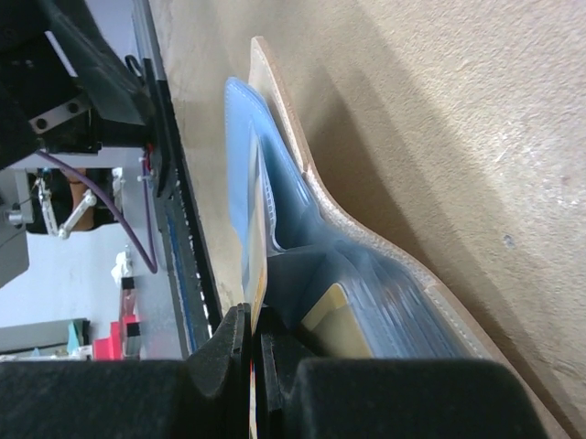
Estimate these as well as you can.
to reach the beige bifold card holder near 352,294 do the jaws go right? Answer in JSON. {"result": true}
